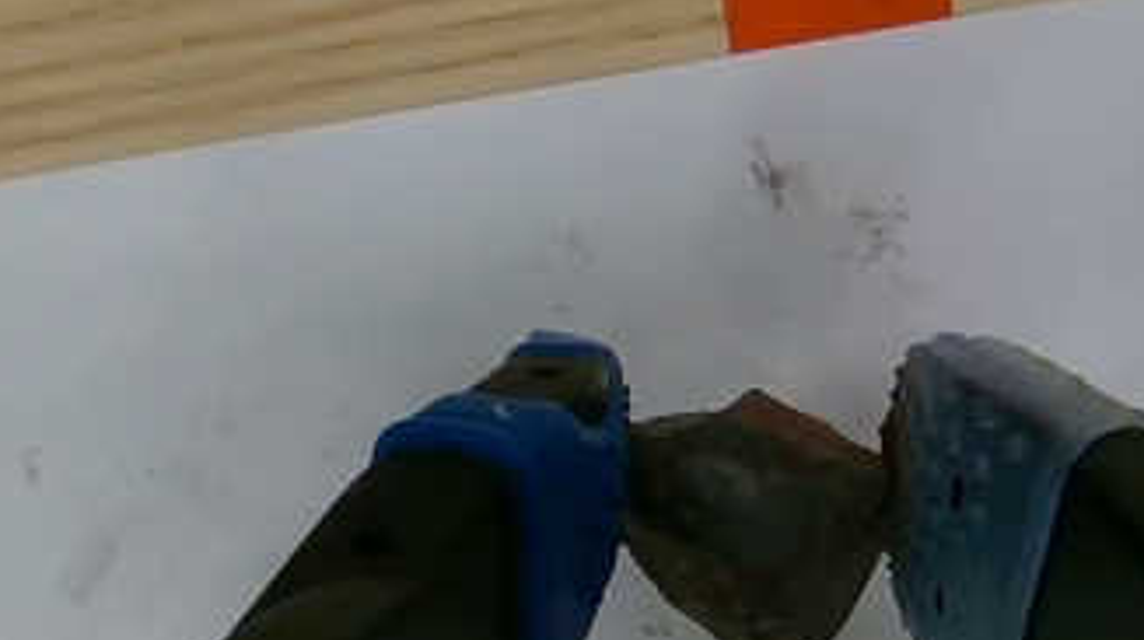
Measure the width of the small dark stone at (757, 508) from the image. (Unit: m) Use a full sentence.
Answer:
From the image, the width of the small dark stone at (757, 508) is estimated at 0.027 m.
